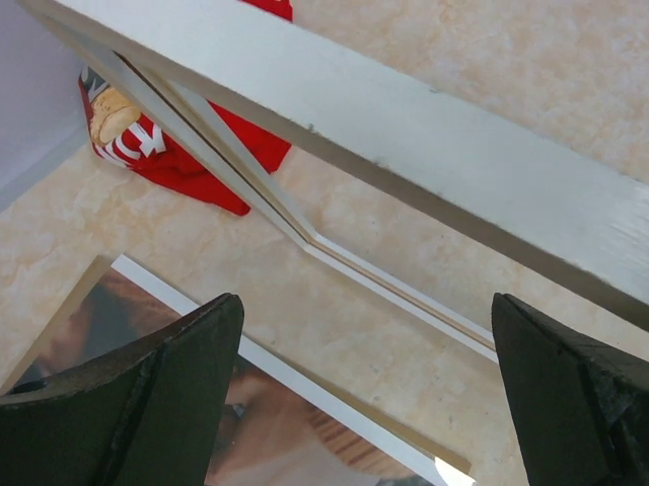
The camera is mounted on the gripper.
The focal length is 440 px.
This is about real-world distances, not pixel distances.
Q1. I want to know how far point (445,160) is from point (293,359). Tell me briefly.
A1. About 34.8 centimeters apart.

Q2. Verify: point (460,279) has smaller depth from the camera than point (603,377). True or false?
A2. False.

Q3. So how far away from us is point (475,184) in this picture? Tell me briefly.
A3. Somewhere near 8.9 centimeters.

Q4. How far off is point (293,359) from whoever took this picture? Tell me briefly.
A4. That's 41.2 centimeters.

